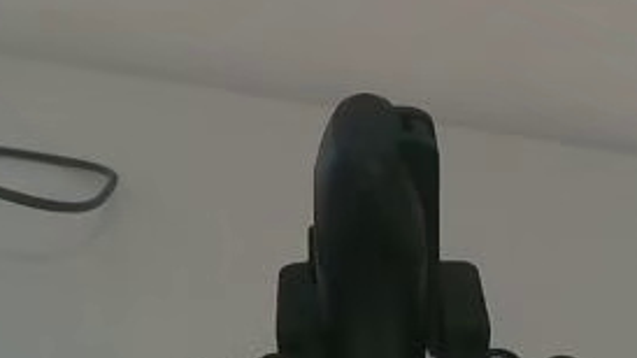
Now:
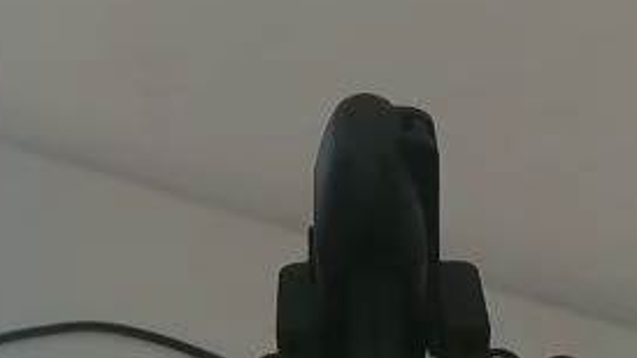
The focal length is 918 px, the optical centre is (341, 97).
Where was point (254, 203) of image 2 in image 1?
[80, 48]
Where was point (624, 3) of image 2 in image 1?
out of view
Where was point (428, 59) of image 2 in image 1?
out of view
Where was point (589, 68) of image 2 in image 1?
out of view
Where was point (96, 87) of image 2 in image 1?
out of view
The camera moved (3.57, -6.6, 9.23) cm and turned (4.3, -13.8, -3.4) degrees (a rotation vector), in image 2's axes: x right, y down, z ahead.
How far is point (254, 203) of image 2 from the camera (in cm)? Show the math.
Match in image 1: (80, 48)
Lens distortion: small
With the camera's turn undone = (80, 48) rotated by (-4.3, 13.8, 3.4) degrees = (309, 109)
Parallax in y = 109 − 203 = -94 px
Pixels from centre = 109 − 97 = 12 px
Depth = (focal length × move down − pixels from centre × move ahead) ÷ parallax = (918 × (-6.6) − 12 × 9.23) ÷ (-94) = (-6058.8 − 110.76) ÷ (-94) = -6169.56 ÷ (-94) = 65.6 cm
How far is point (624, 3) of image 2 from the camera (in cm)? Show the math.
Match in image 1: out of view, so can't triangulate
Depth ≈ 47.0 cm
